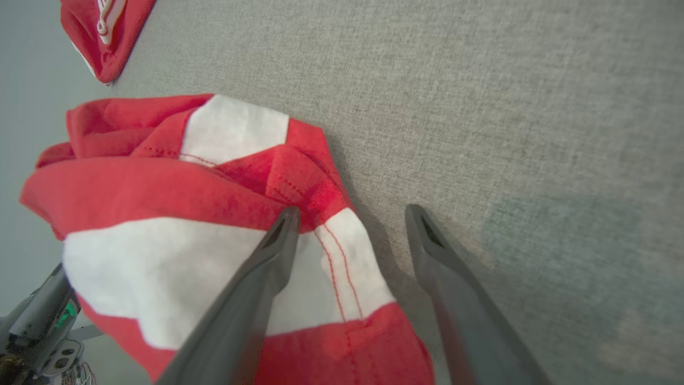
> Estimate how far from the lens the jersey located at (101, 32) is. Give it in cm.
26.2 centimetres
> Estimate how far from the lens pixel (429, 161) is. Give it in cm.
10.3 centimetres
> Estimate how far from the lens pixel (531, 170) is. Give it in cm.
8.6 centimetres
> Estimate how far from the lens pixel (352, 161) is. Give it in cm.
12.1 centimetres
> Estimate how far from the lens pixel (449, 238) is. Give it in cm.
9.8 centimetres
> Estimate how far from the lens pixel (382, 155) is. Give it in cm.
11.4 centimetres
